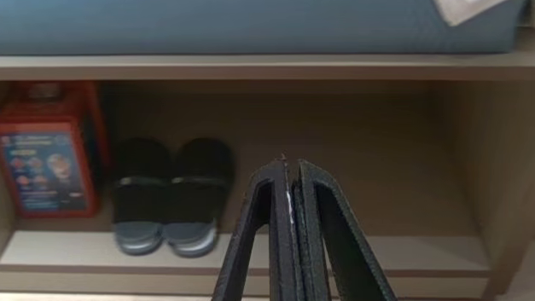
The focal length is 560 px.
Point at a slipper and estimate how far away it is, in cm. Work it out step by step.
Location: (140, 189)
Edge pixels: (112, 196), (169, 198)
Span in pixels = sqrt((169 - 112)^2 + (198 - 196)^2) = 57 px
Real span ≈ 9.6 cm
Distance from the camera = focal length * real span / span in pixels = 560 * 9.6 / 57 = 94.3 cm
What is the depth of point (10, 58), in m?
0.656
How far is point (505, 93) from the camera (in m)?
0.814
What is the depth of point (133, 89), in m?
1.222
